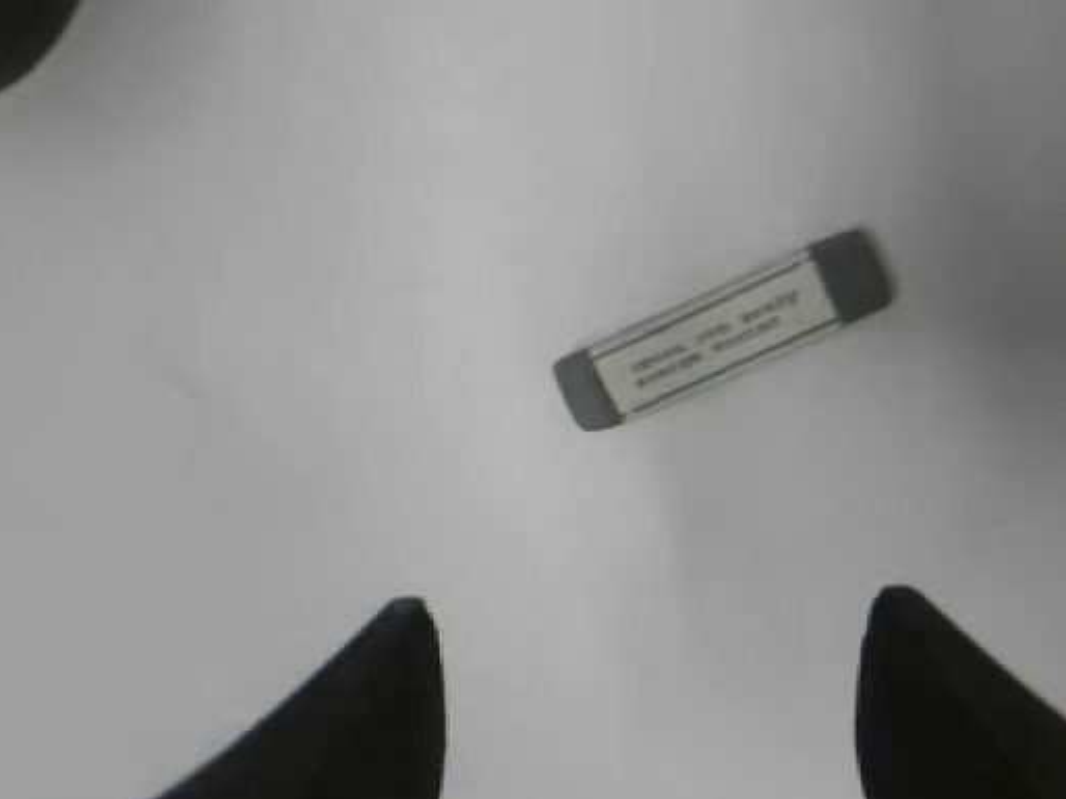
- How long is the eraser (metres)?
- Approx. 0.063 m.
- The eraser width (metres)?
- Approx. 0.015 m.
